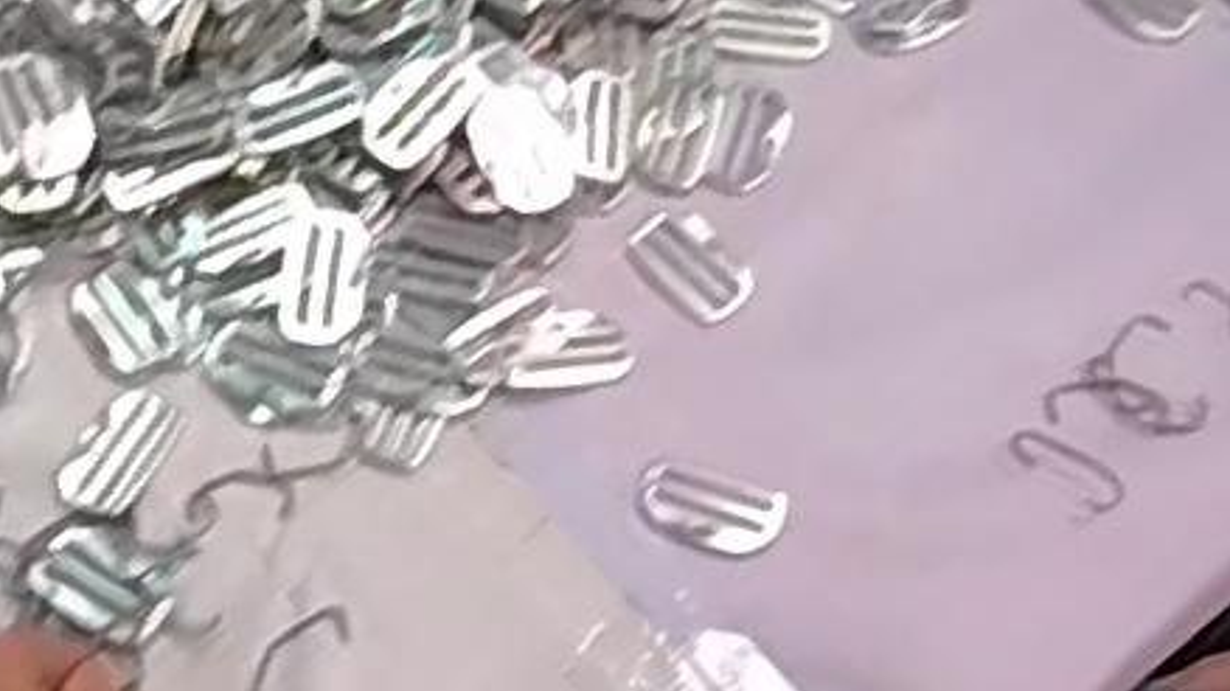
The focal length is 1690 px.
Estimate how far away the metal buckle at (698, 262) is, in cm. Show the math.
Edges: (646, 220), (734, 315)
Real size: about 4.6 cm
Size in pixels = sqrt((734 - 646)^2 + (315 - 220)^2) = 129 px
Depth = focal length * real size / size in pixels = 1690 * 4.6 / 129 = 60.3 cm
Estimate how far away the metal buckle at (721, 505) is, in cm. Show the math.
Edges: (636, 493), (781, 535)
Real size: about 5.0 cm
Size in pixels = sqrt((781 - 636)^2 + (535 - 493)^2) = 151 px
Depth = focal length * real size / size in pixels = 1690 * 5.0 / 151 = 56.0 cm
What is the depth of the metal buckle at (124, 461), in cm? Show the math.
Edges: (158, 393), (80, 512)
Real size: about 4.7 cm
Size in pixels = sqrt((158 - 80)^2 + (512 - 393)^2) = 142 px
Depth = focal length * real size / size in pixels = 1690 * 4.7 / 142 = 55.9 cm
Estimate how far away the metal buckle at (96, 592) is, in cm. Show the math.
Edges: (17, 582), (174, 582)
Real size: about 5.0 cm
Size in pixels = 174 - 17 = 157 px
Depth = focal length * real size / size in pixels = 1690 * 5.0 / 157 = 53.8 cm
